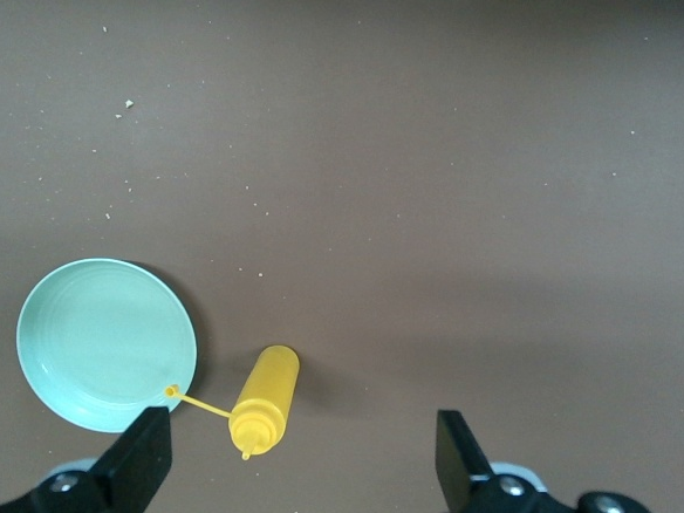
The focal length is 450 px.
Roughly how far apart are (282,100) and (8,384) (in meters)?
0.46

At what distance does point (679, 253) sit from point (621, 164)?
4.69 inches

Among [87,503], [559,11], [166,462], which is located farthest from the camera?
[559,11]

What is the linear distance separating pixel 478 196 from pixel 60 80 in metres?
0.46

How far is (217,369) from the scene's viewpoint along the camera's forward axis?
20.39 inches

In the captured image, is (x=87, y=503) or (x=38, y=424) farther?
(x=38, y=424)

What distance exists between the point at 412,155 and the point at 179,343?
330mm

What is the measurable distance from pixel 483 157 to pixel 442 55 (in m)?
0.11

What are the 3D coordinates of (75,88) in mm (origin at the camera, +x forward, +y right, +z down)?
(473, -283, -179)

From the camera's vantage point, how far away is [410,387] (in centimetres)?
51.7

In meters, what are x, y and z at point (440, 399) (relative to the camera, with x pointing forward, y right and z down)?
(0.519, 0.113, 0.164)

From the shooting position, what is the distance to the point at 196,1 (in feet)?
1.51

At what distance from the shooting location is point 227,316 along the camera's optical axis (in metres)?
0.51

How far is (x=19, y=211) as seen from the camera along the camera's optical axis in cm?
49.4

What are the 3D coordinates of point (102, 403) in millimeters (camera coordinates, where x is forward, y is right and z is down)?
(518, -277, 170)

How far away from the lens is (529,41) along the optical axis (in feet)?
1.51

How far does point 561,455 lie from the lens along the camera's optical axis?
52.8 cm

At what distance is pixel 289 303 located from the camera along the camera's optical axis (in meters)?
0.51

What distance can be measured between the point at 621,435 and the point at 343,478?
32.6 centimetres

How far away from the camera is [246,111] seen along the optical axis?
475 mm

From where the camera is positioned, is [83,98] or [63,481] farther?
[83,98]

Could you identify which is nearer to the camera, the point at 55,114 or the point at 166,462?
the point at 166,462

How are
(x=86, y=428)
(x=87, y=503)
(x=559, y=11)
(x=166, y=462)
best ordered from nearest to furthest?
(x=87, y=503), (x=166, y=462), (x=559, y=11), (x=86, y=428)
